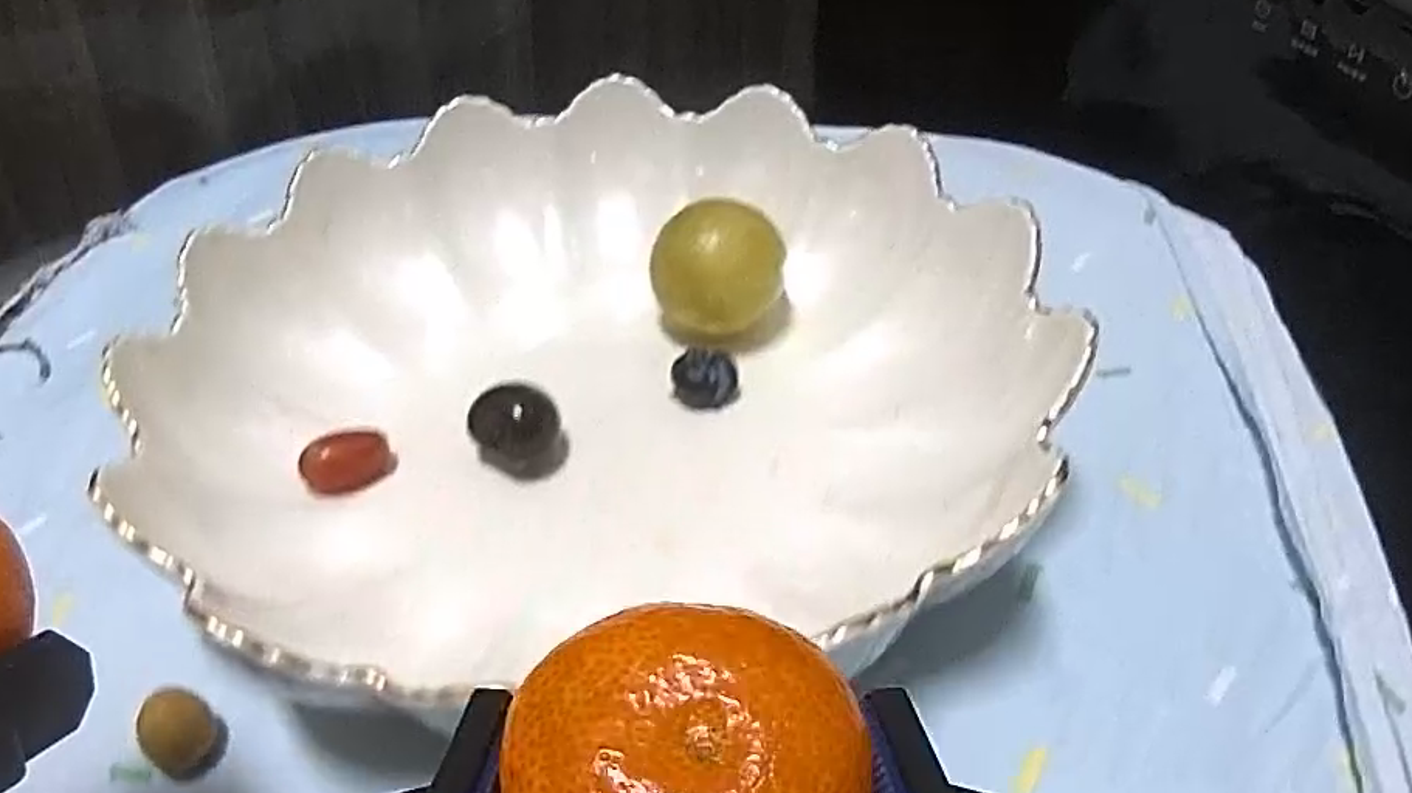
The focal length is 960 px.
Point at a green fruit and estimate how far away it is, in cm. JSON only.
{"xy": [719, 251], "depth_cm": 31.5}
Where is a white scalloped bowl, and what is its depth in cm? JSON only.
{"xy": [884, 460], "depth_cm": 29.0}
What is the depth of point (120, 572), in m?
0.273
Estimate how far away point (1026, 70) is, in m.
0.530
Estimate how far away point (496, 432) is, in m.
0.286
